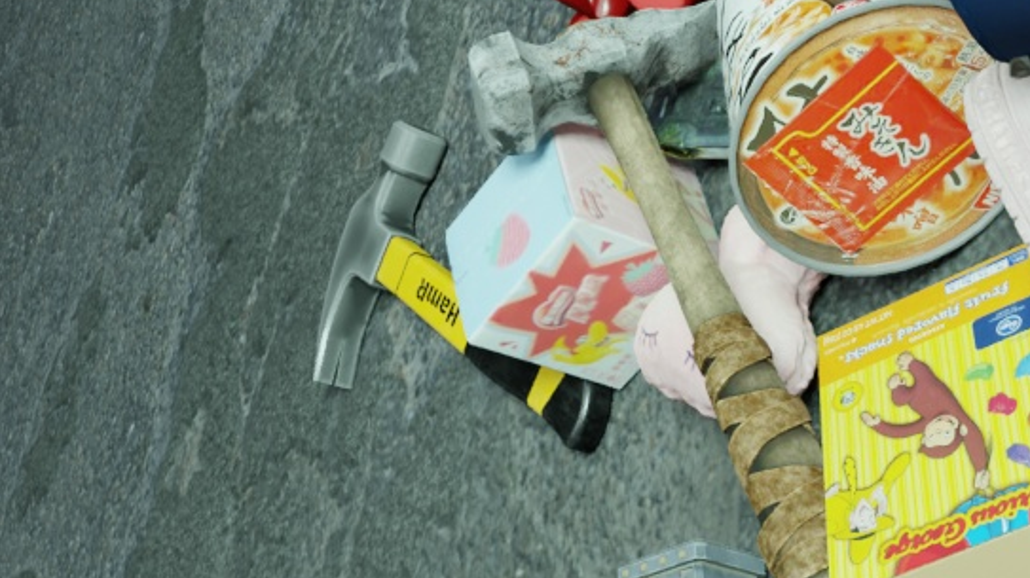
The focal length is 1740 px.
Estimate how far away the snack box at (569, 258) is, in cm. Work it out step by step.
Opposite edges: (579, 126), (581, 378)
Physical size ≈ 12.2 cm
Size in pixels = sqrt((581 - 579)^2 + (378 - 126)^2) = 252 px
Depth = focal length * physical size / size in pixels = 1740 * 12.2 / 252 = 84.2 cm
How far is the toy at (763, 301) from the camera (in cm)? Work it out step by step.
Opposite edges: (810, 268), (699, 413)
Physical size ≈ 8.1 cm
Size in pixels = sqrt((810 - 699)^2 + (413 - 268)^2) = 183 px
Depth = focal length * physical size / size in pixels = 1740 * 8.1 / 183 = 77.0 cm
